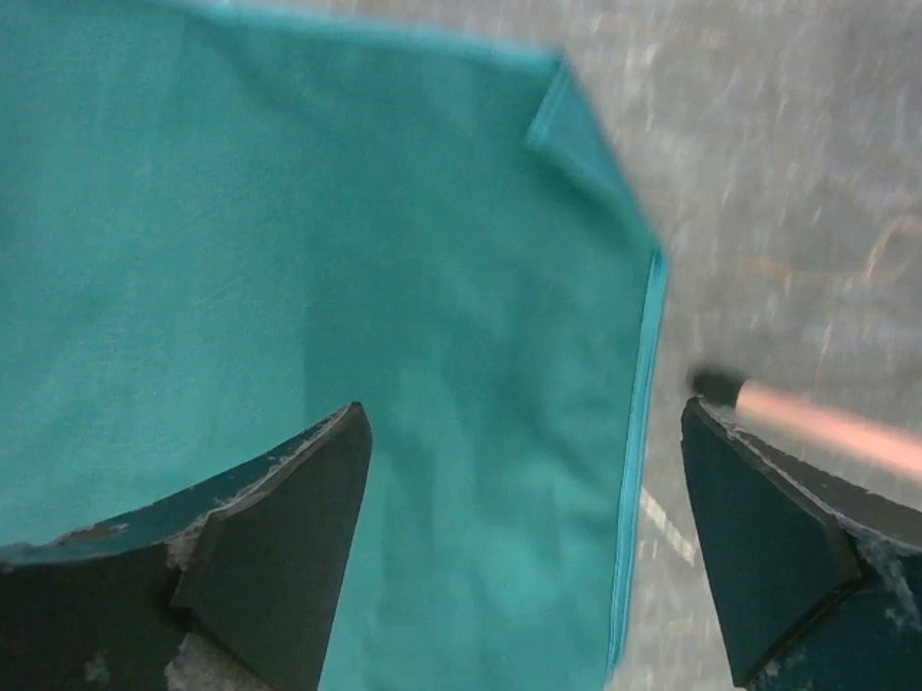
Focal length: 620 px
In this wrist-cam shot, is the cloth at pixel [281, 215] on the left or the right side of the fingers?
left

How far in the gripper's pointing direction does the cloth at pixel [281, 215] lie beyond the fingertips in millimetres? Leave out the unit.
148

